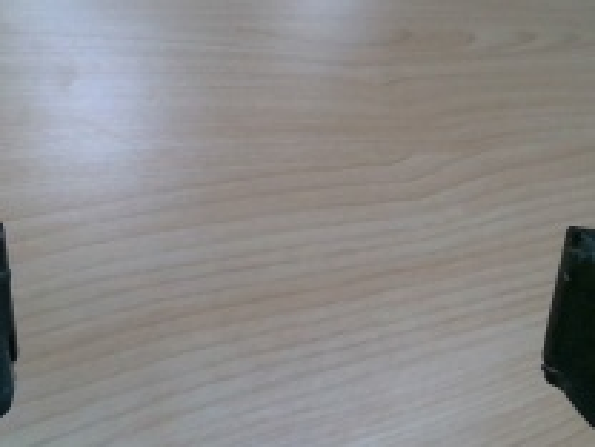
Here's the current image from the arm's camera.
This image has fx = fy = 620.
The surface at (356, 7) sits 0.339 m from the camera.
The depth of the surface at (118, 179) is 0.189 m.
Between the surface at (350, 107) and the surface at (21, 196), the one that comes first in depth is the surface at (21, 196).
